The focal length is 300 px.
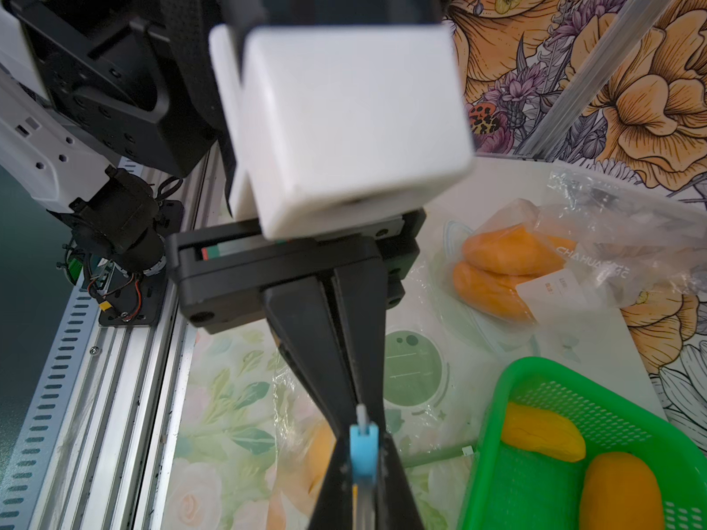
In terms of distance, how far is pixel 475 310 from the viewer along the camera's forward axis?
1.566 ft

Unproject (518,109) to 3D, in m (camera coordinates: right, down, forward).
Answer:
(0.344, -0.300, 0.618)

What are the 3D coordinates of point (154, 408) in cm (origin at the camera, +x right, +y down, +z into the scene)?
(-25.3, 17.1, 38.0)

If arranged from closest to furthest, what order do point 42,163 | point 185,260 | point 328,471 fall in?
point 328,471 < point 185,260 < point 42,163

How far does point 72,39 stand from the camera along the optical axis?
14.9 cm

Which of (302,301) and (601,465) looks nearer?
(302,301)

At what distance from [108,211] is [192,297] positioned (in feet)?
1.050

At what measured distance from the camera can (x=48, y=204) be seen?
0.304 metres

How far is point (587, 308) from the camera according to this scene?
0.332 m

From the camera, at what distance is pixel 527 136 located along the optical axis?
66.3cm

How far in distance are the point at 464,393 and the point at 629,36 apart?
610mm

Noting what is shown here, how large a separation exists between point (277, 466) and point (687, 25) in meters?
0.799

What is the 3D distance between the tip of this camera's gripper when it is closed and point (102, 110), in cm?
19.8

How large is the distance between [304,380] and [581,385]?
0.389m

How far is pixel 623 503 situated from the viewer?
31.6 centimetres

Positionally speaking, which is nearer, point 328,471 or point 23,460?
point 328,471

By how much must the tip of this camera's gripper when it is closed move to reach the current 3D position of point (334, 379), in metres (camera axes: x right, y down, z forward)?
(-0.010, -0.016, 0.011)

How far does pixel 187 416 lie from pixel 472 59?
700mm

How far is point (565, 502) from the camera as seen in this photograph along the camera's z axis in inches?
14.21

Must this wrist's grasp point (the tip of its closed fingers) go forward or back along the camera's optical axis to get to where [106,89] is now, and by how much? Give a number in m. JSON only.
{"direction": "forward", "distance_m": 0.065}

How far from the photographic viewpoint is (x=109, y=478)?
0.334m

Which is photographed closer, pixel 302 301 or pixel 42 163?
pixel 302 301

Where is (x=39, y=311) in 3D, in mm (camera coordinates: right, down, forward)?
(-418, 58, 407)

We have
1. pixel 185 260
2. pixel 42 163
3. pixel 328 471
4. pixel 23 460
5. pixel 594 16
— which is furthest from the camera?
pixel 594 16

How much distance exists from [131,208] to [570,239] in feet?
1.588

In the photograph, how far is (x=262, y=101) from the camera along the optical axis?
1.75 inches

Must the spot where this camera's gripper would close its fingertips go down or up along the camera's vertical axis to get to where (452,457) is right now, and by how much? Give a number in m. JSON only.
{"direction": "down", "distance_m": 0.182}
